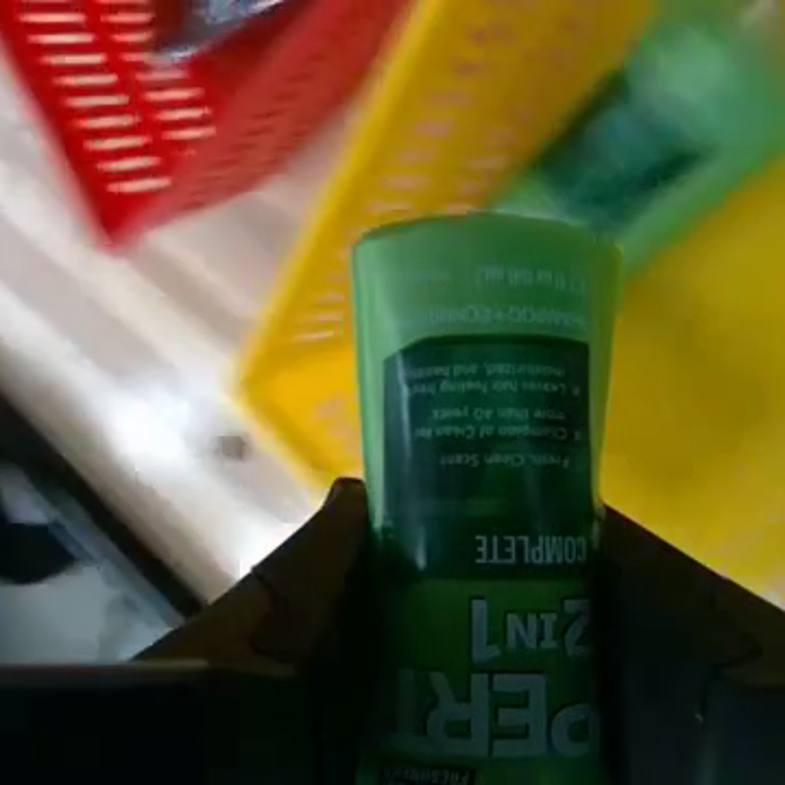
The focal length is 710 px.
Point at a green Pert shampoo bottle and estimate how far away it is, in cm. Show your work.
Location: (485, 286)
Edges: (371, 499), (596, 499)
Span in the image = 596 - 371 = 225 px
Actual span ≈ 2.5 cm
Depth = focal length × actual span / span in the image = 710 × 2.5 / 225 = 7.9 cm
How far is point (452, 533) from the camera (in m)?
0.072
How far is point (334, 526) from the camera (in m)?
0.083
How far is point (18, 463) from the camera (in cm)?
36.5
